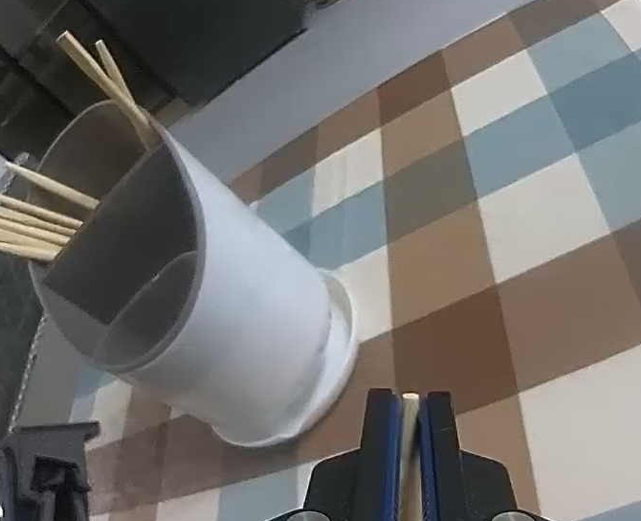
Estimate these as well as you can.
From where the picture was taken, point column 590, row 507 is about 19.3 cm away.
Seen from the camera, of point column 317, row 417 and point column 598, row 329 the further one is point column 317, row 417.
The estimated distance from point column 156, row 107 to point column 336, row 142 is 177.8 cm.
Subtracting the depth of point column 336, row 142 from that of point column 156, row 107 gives 159.9 cm.
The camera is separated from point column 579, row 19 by 36.7 cm.
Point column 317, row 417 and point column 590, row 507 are 14.9 cm apart.
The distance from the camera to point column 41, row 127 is 211.0 cm.
